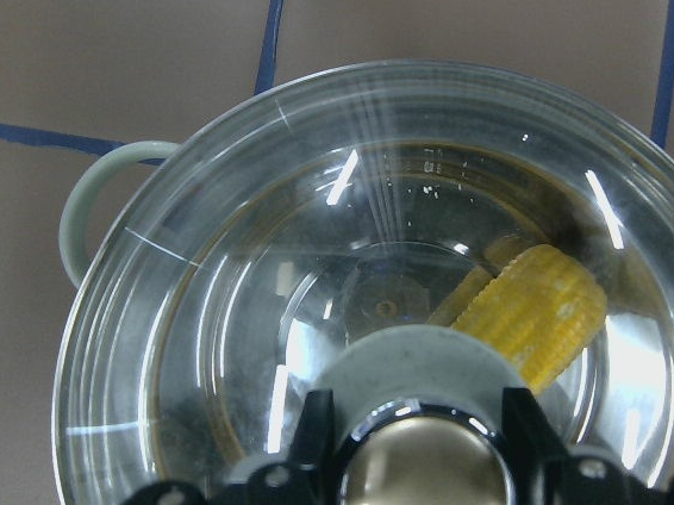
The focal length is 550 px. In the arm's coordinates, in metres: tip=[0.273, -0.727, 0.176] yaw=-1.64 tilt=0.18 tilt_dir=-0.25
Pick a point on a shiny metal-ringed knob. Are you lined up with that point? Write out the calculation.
Shiny metal-ringed knob: at (422, 477)
Where the gripper would land: (417, 418)
Gap right in the picture ≈ -0.002 m
Gap up in the picture ≈ -0.005 m
Picture right, in the arm's axes = (cos(yaw), sin(yaw)) = (cos(-1.64), sin(-1.64)) = (-0.069, -0.998)
Picture up, in the arm's axes = (-sin(yaw), cos(yaw)) = (0.998, -0.069)
Move = gap right * picture right + gap up * picture up = -0.002 * (-0.069, -0.998) + (-0.005) * (0.998, -0.069) = (-0.005, 0.002) m
Target = tip + move = (0.273, -0.727) + (-0.005, 0.002) = (0.268, -0.725) m
Length of the move = sqrt((-0.005)^2 + 0.002^2) = 0.005 m
Lined up (within 0.02 m)? 0.005 < 0.02, so yes
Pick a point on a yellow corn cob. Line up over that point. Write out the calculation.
Yellow corn cob: at (536, 309)
Where the gripper would land: (417, 418)
Gap right in the picture ≈ 0.061 m
Gap up in the picture ≈ 0.023 m
Picture right, in the arm's axes = (cos(yaw), sin(yaw)) = (cos(-1.64), sin(-1.64)) = (-0.069, -0.998)
Picture up, in the arm's axes = (-sin(yaw), cos(yaw)) = (0.998, -0.069)
Move = gap right * picture right + gap up * picture up = 0.061 * (-0.069, -0.998) + 0.023 * (0.998, -0.069) = (0.019, -0.062) m
Target = tip + move = (0.273, -0.727) + (0.019, -0.062) = (0.292, -0.789) m
Length of the move = sqrt(0.019^2 + (-0.062)^2) = 0.065 m
Lined up before the move (within 0.02 m)? 0.065 >= 0.02, so no
